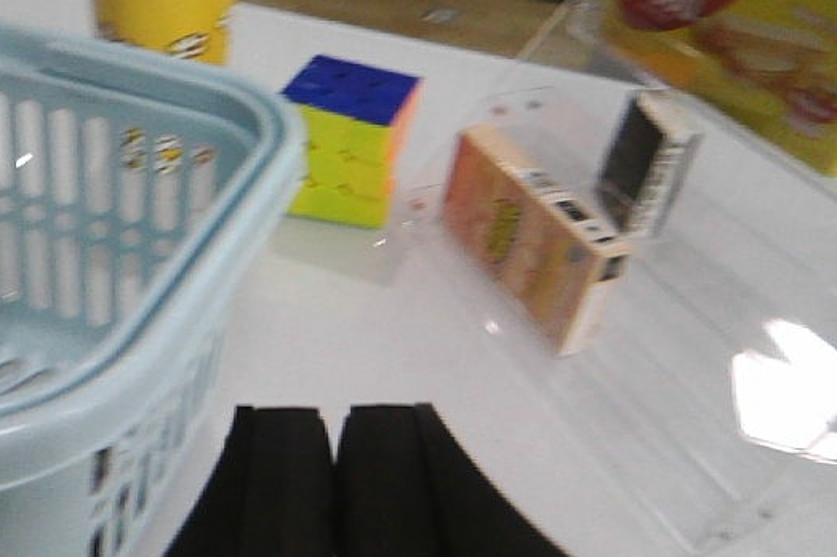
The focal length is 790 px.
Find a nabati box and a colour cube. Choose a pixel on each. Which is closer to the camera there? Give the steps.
Nabati box: at (741, 16), depth ≈ 44.1 cm
Colour cube: at (349, 133), depth ≈ 54.7 cm
Depths: 44.1 < 54.7
Closer to the camera: nabati box
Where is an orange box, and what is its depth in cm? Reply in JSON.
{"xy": [525, 247], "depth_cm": 50.9}
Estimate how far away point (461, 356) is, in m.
0.498
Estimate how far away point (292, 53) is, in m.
0.804
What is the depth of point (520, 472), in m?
0.430
